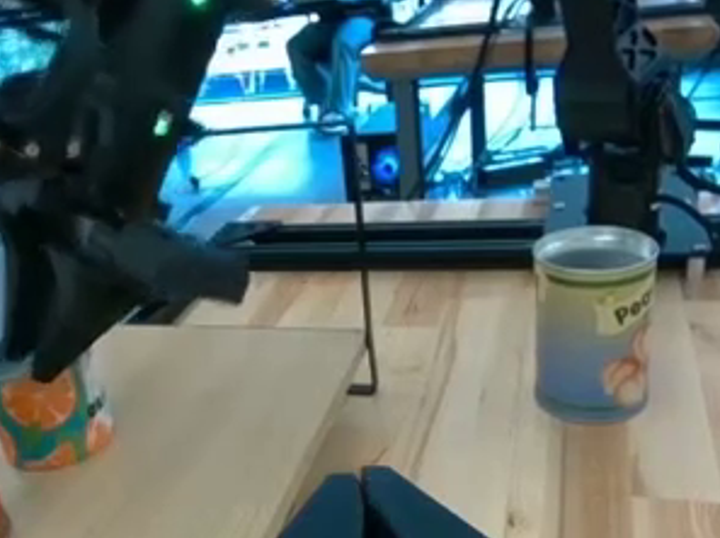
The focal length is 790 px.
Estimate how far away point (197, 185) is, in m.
3.574
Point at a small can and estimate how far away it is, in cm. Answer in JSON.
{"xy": [595, 260], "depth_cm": 45.9}
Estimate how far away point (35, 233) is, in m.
0.372
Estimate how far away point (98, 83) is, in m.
0.331
